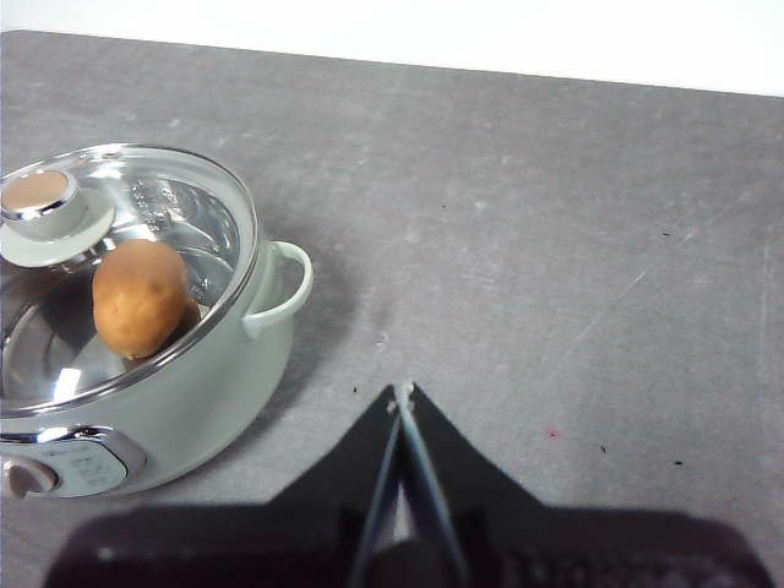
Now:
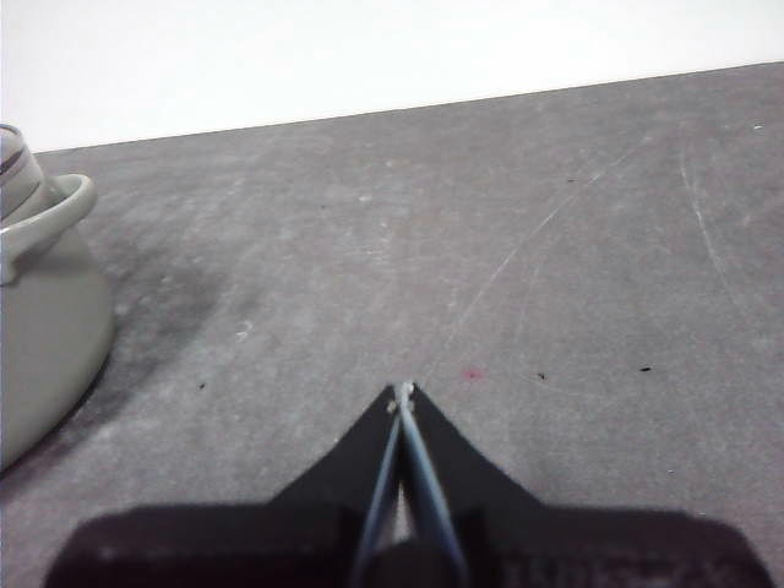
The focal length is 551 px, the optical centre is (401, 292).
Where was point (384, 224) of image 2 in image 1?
[495, 246]
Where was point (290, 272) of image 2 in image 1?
[416, 285]
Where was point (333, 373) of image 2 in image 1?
[451, 403]
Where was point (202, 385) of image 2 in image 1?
[355, 388]
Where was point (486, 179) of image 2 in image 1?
[592, 210]
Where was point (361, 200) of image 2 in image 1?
[478, 207]
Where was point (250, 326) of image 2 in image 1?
[386, 338]
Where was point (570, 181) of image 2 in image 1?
[665, 235]
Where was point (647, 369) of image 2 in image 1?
[679, 463]
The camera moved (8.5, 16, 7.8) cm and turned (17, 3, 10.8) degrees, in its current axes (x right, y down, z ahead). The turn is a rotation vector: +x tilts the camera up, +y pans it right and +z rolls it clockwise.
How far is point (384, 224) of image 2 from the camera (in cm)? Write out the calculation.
Same point in image 1: (495, 246)
Lens distortion: small
Without the rotation = (495, 246) rotated by (-17, -3, -10.8) degrees = (472, 396)
Parallax in y = 396 - 224 = 172 px
Pixels from centre = 396 - 292 = 104 px
Depth = (focal length * move down - pixels from centre * move ahead) / parallax = (551 * 16 - 104 * 7.8) / 172 = (8816 - 811.2) / 172 = 8004.8 / 172 = 46.5 cm
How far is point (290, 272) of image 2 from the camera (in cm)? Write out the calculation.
Same point in image 1: (416, 285)
Lens distortion: small
Without the rotation = (416, 285) rotated by (-17, -3, -10.8) degrees = (401, 452)
Parallax in y = 452 - 272 = 180 px
Pixels from centre = 452 - 292 = 160 px
Depth = (focal length * move down - pixels from centre * move ahead) / parallax = (551 * 16 - 160 * 7.8) / 180 = (8816 - 1248) / 180 = 7568 / 180 = 42.0 cm
